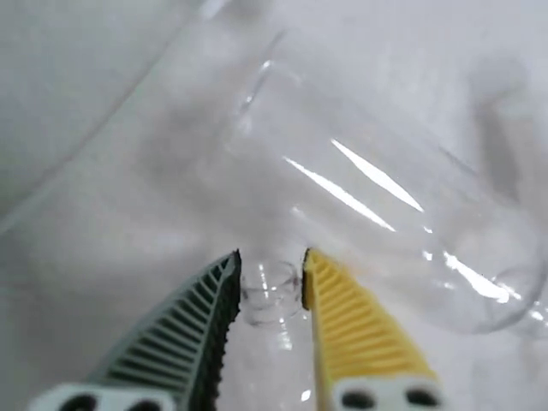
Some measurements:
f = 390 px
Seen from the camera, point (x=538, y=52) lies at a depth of 4 inches.
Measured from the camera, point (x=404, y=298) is 6 inches away.
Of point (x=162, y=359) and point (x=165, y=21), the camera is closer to point (x=162, y=359).
